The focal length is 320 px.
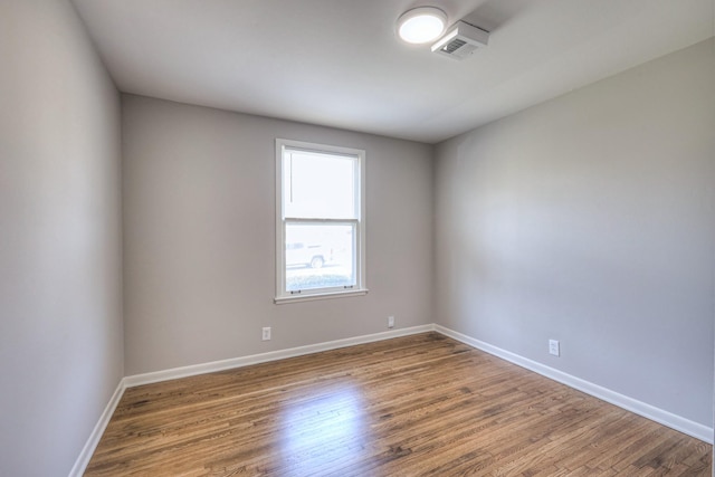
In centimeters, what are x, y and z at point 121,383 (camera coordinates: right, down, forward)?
(-193, 119, 262)

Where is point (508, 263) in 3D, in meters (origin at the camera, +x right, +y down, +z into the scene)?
(1.54, 0.25, 3.25)

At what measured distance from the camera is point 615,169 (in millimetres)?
2432

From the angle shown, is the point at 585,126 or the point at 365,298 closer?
the point at 585,126

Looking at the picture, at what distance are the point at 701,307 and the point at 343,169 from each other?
10.4 feet

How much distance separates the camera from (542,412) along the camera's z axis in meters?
2.32

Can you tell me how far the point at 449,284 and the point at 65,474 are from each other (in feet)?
11.9

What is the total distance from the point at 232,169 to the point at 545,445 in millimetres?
3269

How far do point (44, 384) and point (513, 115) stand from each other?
3893mm

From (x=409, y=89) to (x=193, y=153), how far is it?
202cm

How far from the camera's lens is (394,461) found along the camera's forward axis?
71.8 inches

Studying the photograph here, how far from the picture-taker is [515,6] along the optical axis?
1.72 meters

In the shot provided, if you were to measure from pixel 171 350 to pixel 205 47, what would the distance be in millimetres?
2476

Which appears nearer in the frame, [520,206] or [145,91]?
[145,91]

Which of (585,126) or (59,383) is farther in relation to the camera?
(585,126)

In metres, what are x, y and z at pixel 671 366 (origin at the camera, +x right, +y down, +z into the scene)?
(2.11, 0.86, 2.15)

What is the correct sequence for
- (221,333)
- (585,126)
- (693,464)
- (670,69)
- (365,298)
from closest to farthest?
1. (693,464)
2. (670,69)
3. (585,126)
4. (221,333)
5. (365,298)

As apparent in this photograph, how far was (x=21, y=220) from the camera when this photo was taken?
4.07ft

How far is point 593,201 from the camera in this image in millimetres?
2553

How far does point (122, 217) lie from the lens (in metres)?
2.70

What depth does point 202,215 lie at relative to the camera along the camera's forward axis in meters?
2.98

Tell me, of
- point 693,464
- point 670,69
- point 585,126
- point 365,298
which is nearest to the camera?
point 693,464

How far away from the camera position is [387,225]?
3971mm
